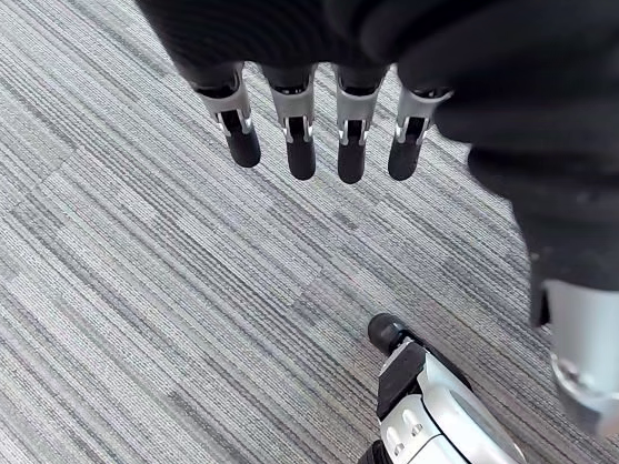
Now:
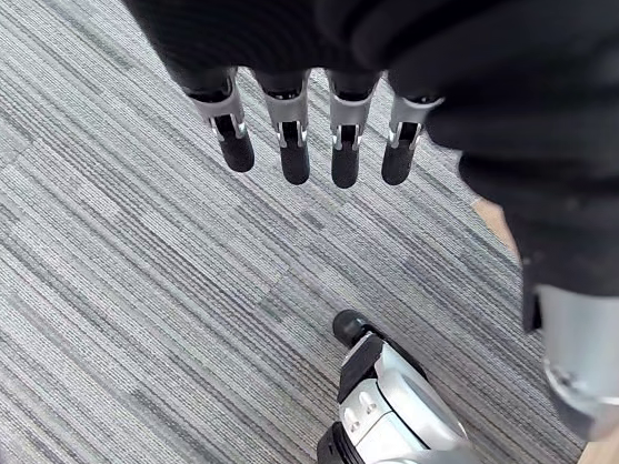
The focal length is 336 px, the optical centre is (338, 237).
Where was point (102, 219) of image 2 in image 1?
[141, 223]
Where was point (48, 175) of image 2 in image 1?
[90, 181]
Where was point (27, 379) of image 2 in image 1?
[70, 379]
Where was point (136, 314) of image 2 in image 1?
[172, 316]
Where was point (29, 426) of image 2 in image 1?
[72, 425]
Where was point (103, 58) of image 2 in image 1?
[140, 66]
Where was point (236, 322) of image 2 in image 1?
[269, 325]
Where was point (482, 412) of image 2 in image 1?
[534, 426]
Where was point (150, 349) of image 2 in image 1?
[186, 351]
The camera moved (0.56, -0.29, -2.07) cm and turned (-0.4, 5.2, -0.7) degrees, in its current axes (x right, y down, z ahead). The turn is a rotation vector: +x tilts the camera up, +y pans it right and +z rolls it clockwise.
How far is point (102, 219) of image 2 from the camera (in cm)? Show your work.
In image 1: (141, 223)
Lens distortion: small
With the camera's turn undone = (141, 223) rotated by (0.4, -5.2, 0.7) degrees = (98, 217)
Disparity in x = 98 − 102 = -4 px, too small to triangulate
Depth by eye ≈ 55.3 cm
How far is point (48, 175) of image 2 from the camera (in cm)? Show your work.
In image 1: (90, 181)
Lens distortion: small
With the camera's turn undone = (90, 181) rotated by (0.4, -5.2, 0.7) degrees = (40, 171)
Disparity in x = 40 − 48 = -8 px, too small to triangulate
Depth by eye ≈ 55.6 cm
